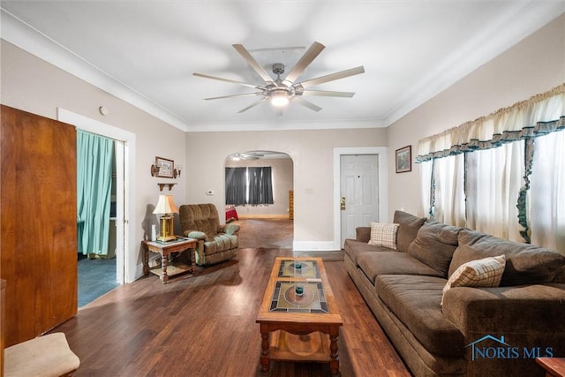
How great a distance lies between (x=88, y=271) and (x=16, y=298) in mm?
2025

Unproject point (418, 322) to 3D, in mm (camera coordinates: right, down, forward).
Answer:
(894, 885, 1491)

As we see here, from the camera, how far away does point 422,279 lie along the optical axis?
6.88 feet

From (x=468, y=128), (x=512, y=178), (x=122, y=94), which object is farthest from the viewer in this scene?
(x=122, y=94)

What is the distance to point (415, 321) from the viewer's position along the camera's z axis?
4.97 ft

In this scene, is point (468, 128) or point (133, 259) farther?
point (133, 259)

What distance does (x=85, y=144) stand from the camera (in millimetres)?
3695

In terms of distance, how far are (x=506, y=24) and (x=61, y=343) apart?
4.00 metres

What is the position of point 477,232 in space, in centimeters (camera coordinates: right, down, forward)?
(181, 41, 210)

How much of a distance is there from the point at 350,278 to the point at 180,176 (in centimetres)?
374

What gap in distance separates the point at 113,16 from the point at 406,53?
2.70 meters

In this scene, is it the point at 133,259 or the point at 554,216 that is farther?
the point at 133,259

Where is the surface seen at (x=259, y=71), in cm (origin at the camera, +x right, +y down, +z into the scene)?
(-21, -107, 207)

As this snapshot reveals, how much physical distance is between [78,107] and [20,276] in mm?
1721

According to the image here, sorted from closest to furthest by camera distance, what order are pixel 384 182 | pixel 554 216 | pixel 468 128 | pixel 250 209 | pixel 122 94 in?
pixel 554 216 < pixel 468 128 < pixel 122 94 < pixel 384 182 < pixel 250 209

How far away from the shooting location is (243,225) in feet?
26.4

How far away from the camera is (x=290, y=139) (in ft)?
15.8

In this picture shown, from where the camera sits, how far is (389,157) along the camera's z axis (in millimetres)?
4586

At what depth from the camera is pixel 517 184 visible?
1.93m

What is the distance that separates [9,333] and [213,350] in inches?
62.2

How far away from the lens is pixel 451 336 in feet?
4.42

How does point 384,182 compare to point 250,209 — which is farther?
point 250,209

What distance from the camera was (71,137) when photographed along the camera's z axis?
7.50ft
